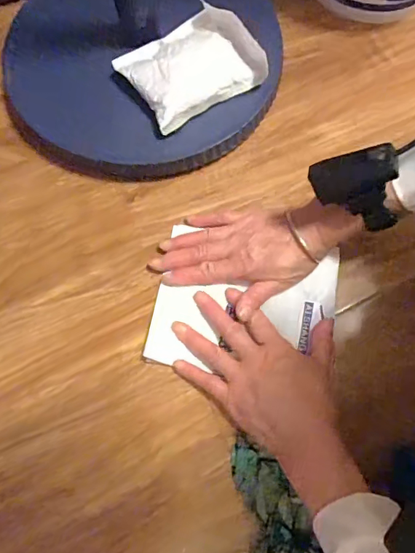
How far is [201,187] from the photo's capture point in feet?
1.64

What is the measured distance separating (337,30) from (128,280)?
393 millimetres

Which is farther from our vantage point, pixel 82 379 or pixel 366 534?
pixel 82 379

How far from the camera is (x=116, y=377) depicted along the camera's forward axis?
452mm

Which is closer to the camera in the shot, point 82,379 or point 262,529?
point 262,529

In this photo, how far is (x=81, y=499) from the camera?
0.43 meters

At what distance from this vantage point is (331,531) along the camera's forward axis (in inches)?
12.48

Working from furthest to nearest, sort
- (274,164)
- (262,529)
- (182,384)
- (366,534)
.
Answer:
(274,164) → (182,384) → (262,529) → (366,534)

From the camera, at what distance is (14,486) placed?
436 millimetres

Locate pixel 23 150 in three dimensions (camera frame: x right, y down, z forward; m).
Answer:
(-0.200, -0.140, 0.528)

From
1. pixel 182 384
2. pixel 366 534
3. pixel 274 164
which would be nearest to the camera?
pixel 366 534

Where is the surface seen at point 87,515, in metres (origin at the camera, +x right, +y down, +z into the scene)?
(-0.098, 0.200, 0.425)

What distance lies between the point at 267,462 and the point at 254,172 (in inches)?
11.27

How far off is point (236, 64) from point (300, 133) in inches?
4.01

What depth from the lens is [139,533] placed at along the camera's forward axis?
0.42 meters

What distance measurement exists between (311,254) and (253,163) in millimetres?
136

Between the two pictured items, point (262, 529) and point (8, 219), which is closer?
point (262, 529)

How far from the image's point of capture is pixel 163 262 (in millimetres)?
469

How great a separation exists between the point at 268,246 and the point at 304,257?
0.04 m

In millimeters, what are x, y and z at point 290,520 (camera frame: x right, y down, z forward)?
(70, 198, 396)

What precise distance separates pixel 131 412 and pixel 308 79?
0.41 metres

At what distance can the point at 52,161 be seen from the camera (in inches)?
20.37

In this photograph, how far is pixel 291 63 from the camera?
0.54m
